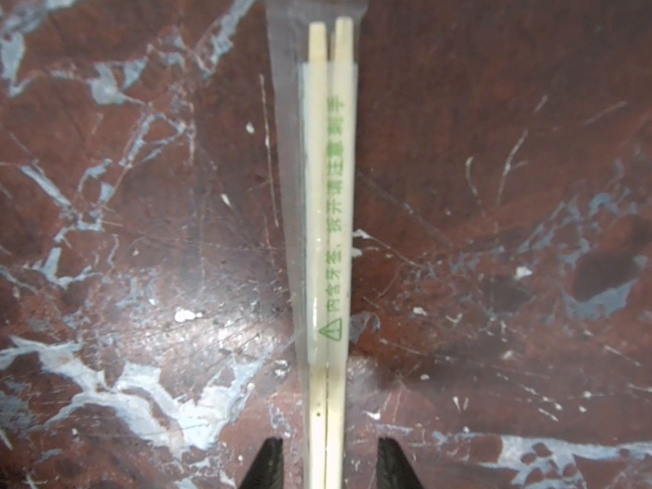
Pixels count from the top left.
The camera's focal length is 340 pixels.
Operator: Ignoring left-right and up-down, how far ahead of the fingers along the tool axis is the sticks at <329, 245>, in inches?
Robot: 0.7 inches
